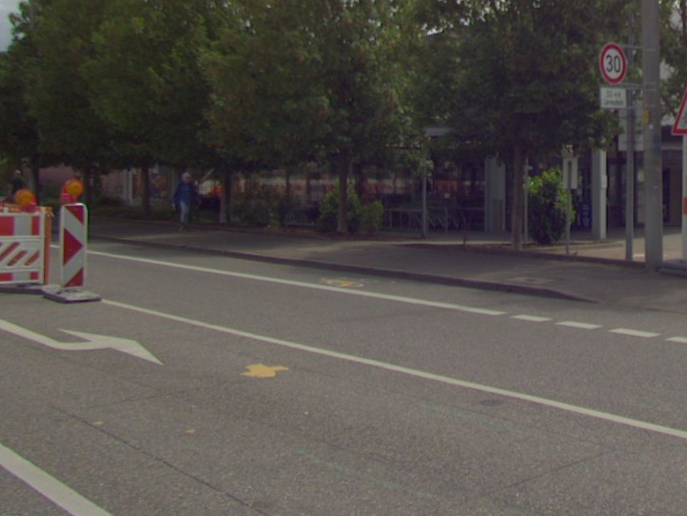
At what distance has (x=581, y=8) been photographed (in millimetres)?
14853

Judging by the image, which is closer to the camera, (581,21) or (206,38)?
(581,21)

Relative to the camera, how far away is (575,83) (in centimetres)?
1699

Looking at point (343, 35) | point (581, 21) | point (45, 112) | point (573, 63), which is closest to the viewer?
point (573, 63)

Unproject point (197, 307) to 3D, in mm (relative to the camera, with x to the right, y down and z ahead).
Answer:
(-1798, 585, 12057)

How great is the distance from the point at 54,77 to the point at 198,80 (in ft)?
36.6

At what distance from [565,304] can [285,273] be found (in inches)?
270

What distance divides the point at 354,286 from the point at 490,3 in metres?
5.59

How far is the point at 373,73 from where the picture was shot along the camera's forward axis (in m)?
21.0

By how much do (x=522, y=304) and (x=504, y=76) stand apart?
6.05 metres

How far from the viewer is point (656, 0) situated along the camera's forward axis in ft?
47.4

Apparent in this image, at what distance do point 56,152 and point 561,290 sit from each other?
90.5 ft

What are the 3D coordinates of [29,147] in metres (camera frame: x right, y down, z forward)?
(-12.10, -4.37, 37.72)

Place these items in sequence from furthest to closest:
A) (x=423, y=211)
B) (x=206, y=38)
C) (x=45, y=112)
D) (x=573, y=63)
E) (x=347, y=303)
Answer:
1. (x=45, y=112)
2. (x=423, y=211)
3. (x=206, y=38)
4. (x=573, y=63)
5. (x=347, y=303)

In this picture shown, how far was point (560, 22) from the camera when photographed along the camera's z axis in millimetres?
15778

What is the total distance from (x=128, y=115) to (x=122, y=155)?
2.94m

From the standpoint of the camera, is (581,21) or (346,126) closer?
(581,21)

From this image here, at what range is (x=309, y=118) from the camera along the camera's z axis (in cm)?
1994

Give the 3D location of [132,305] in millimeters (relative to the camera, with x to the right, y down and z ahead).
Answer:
(-2641, 564, 12289)

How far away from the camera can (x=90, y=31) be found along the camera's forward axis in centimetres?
3100

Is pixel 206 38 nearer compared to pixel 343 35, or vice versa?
pixel 343 35

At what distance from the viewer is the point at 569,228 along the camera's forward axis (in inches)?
660

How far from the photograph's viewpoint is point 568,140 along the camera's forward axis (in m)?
15.3
